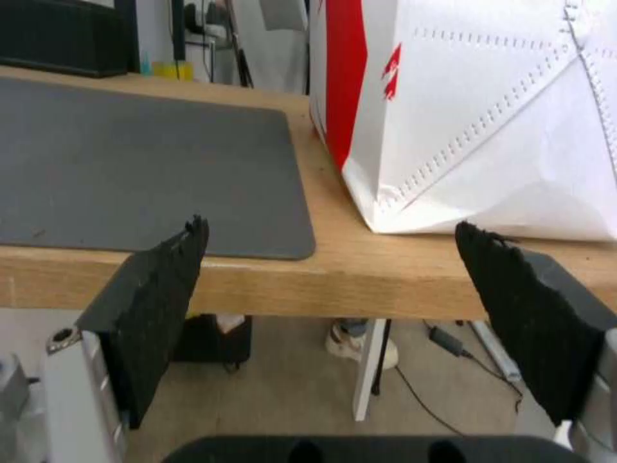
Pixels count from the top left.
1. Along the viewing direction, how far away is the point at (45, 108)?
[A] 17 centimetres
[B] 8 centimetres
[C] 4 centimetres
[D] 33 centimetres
[D]
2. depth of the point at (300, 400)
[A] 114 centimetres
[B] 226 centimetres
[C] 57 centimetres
[A]
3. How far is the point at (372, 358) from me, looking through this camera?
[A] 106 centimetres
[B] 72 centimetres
[A]
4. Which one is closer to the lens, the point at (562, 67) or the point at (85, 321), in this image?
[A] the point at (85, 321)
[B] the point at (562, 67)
[A]
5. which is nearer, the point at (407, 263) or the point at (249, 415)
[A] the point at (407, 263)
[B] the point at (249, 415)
[A]
